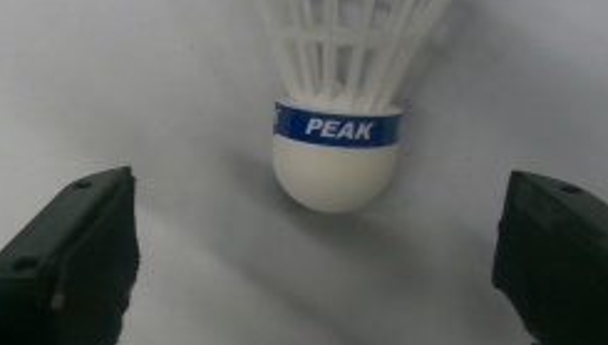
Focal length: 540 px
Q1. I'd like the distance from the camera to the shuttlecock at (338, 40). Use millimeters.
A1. 94 millimeters

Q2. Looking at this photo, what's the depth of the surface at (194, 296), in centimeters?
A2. 12.8 centimeters

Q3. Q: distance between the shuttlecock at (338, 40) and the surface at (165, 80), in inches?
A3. 2.0 inches

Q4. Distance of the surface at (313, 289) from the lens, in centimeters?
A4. 12.8 centimeters

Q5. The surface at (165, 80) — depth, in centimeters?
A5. 12.6 centimeters

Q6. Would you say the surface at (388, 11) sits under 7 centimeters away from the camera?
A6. no

